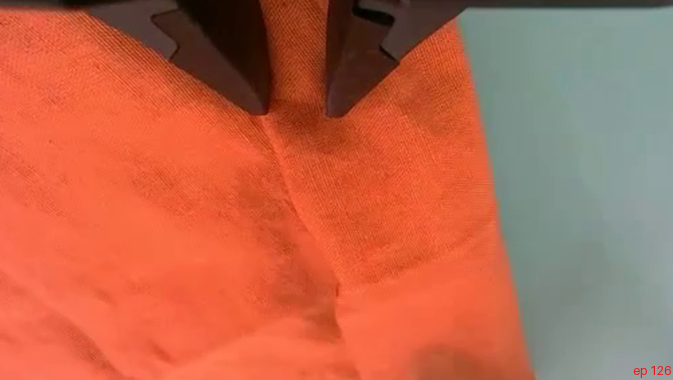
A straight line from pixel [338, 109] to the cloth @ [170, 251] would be 7.8 cm long.
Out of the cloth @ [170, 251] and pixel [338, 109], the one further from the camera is the cloth @ [170, 251].
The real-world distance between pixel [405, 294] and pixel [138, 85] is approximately 10.2 cm.
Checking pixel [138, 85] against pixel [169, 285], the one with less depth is pixel [138, 85].
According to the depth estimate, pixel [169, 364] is 16.8 cm from the camera.
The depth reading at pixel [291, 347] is 16.6 cm.
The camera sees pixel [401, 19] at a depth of 6.0 cm.
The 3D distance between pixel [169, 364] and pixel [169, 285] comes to 3.9 cm.
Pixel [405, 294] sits 14.6 cm from the camera.
